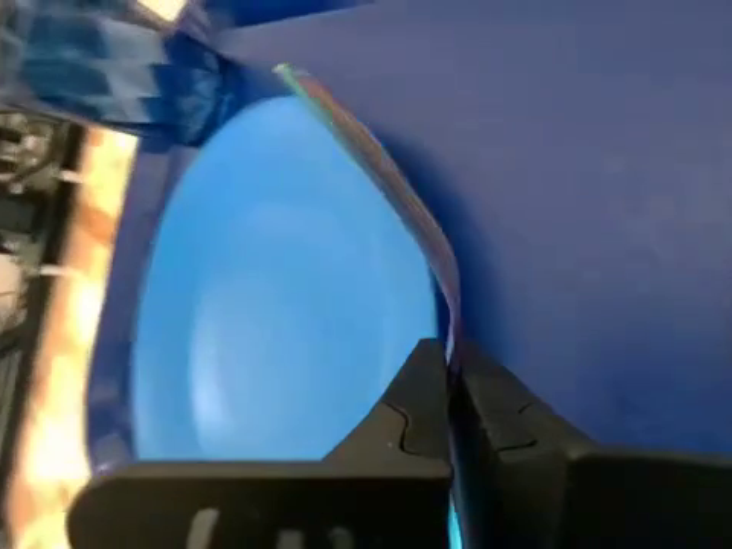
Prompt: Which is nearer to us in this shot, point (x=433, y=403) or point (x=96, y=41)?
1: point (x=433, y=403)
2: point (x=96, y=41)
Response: 1: point (x=433, y=403)

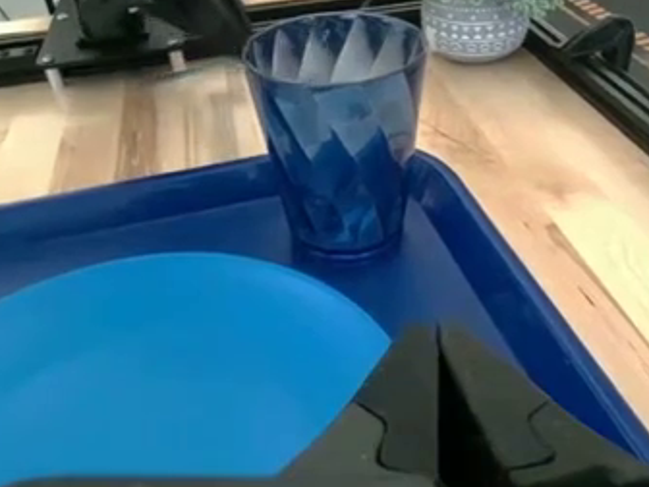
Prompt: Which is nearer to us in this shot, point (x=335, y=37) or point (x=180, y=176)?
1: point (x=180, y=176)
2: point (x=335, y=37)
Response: 2: point (x=335, y=37)

